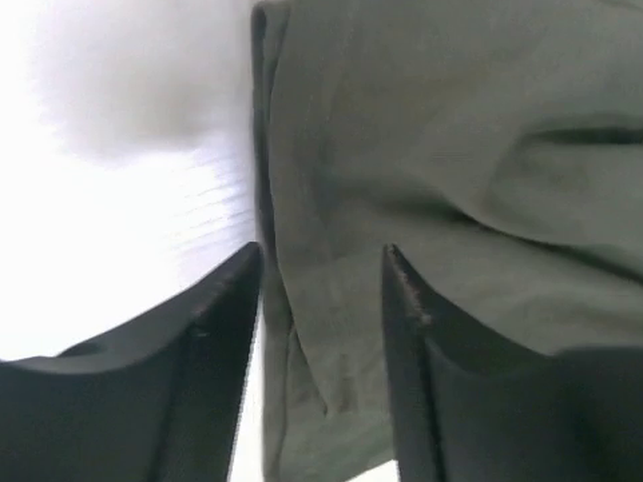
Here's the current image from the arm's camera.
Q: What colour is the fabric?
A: Dark greyish green
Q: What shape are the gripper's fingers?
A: They taper to narrow, pointed tips.
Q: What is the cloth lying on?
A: The cloth is lying on a pale, shiny surface.
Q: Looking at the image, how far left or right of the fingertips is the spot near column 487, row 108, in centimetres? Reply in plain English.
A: Best guess: 6 cm to the right.
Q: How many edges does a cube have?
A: Twelve edges
